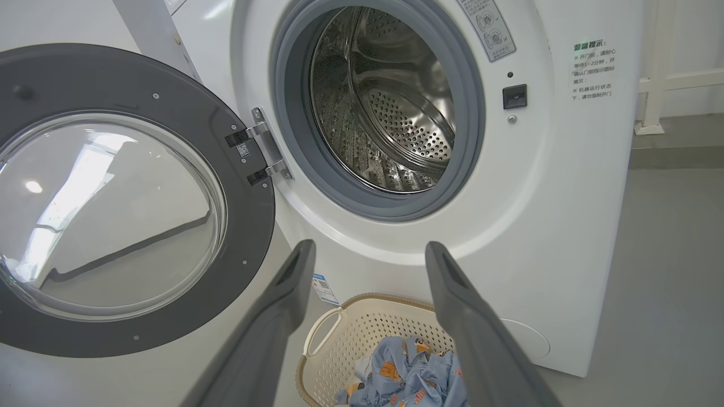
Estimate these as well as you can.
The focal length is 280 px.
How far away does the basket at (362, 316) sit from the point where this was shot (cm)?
approximately 55.3 cm
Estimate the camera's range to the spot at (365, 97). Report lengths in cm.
approximately 69.0 cm
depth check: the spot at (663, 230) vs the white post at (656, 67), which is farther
the white post at (656, 67)
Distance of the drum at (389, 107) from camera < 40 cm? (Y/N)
N
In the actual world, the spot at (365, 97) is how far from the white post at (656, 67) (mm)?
approximately 801 mm
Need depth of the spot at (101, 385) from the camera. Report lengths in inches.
approximately 27.4 in
